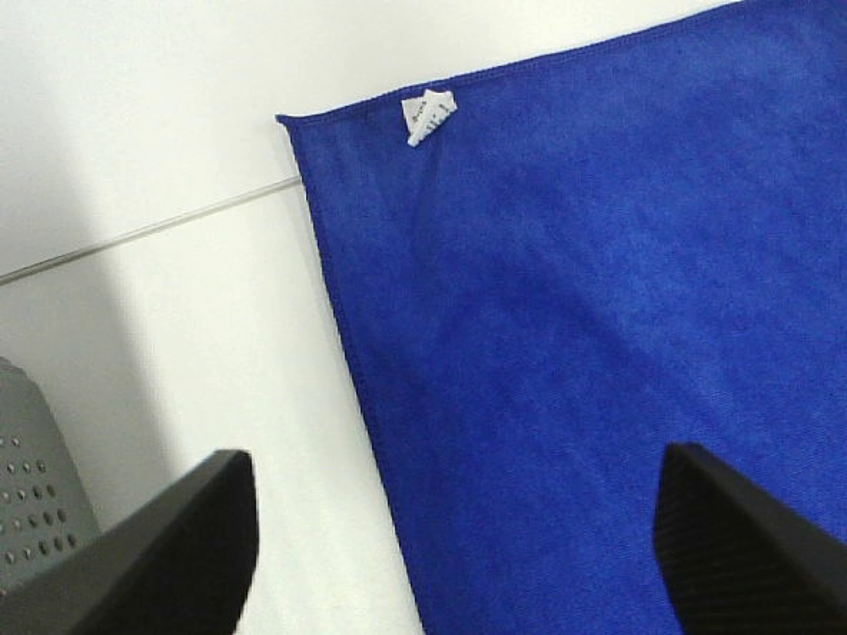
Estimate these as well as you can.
**Question:** How far ahead, along the approach direction, is the grey perforated basket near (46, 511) from the gripper fingers?
1: 18.7 centimeters 2: 11.3 centimeters
**Answer:** 2: 11.3 centimeters

**Question:** Estimate how far from the lens the royal-blue towel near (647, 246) is.
1: 33.9 centimeters 2: 9.9 centimeters 3: 14.9 centimeters 4: 22.5 centimeters
**Answer:** 1: 33.9 centimeters

**Question:** Is the arm lined up on the royal-blue towel, give or take 5 centimeters?
1: Yes 2: No
**Answer:** 2: No

